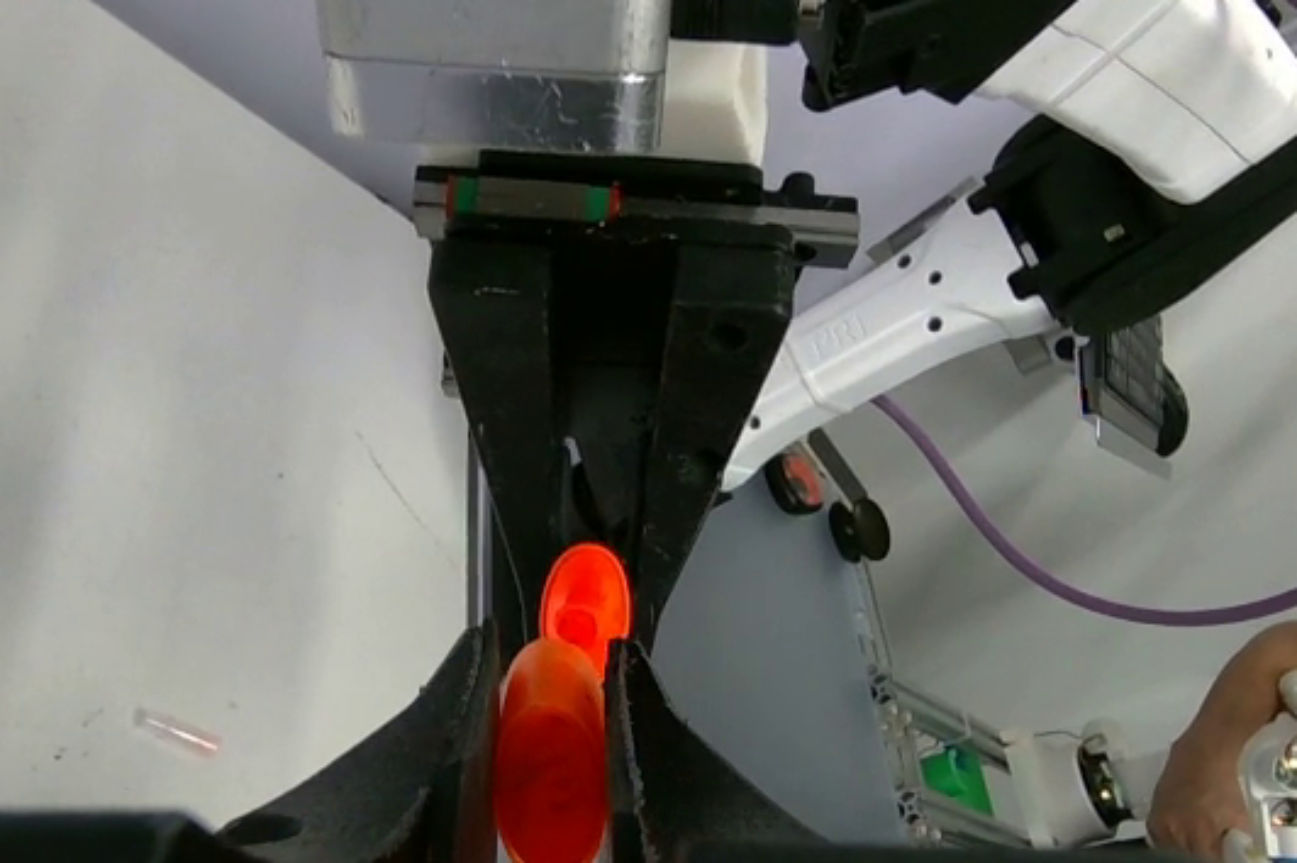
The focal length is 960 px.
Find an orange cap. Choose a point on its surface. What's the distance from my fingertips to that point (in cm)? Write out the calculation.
Where the fingertips would meet: pixel (563, 656), depth ~ 14.9 cm
Orange cap: pixel (586, 608), depth ~ 18.0 cm
Forward = object depth - fingertip depth = 18.0 - 14.9 = 3.1 cm
Right of the fingertips ~ 0.3 cm
Down from the fingertips ~ -0.5 cm
Distance = sqrt(forward**2 + right**2 + down**2) = sqrt(3.1**2 + 0.3**2 + (-0.5)**2) = 3.2 cm
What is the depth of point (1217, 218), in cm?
37.6
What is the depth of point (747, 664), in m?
0.794
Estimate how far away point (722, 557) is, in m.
0.835
